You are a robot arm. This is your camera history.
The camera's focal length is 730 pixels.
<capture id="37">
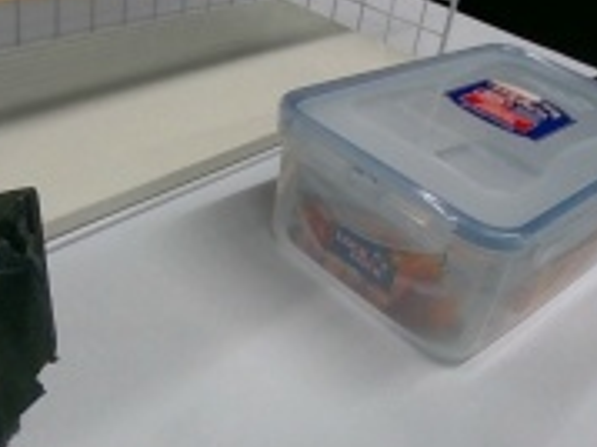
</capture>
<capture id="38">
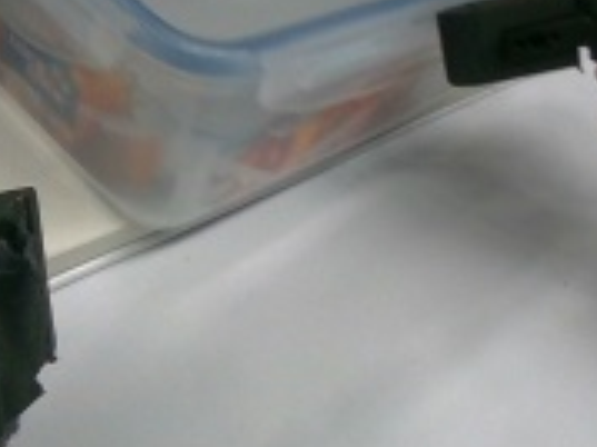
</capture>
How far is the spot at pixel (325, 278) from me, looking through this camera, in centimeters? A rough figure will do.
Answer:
The z-distance from the camera to the spot at pixel (325, 278) is 24 cm.
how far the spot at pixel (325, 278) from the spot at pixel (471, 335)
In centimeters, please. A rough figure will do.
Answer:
The distance of the spot at pixel (325, 278) from the spot at pixel (471, 335) is about 5 cm.
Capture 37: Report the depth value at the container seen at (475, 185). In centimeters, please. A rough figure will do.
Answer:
The container seen at (475, 185) lies at roughly 27 cm from the camera.
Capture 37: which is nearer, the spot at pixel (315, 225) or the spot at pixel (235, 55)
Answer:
Of the spot at pixel (315, 225) and the spot at pixel (235, 55), the lower depth value goes to the spot at pixel (315, 225).
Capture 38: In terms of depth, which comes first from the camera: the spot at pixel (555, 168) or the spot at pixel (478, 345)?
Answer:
In the comparison between the spot at pixel (555, 168) and the spot at pixel (478, 345), the closer to the camera is the spot at pixel (478, 345).
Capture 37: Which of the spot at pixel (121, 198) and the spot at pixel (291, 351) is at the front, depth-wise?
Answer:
Of the spot at pixel (121, 198) and the spot at pixel (291, 351), the shallower in depth is the spot at pixel (291, 351).
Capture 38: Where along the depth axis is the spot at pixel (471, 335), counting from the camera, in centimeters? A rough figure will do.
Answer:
The camera sees the spot at pixel (471, 335) at a depth of 24 cm.
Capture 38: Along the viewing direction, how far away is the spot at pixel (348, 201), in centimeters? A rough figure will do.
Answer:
Along the camera's viewing axis, the spot at pixel (348, 201) is 27 cm out.
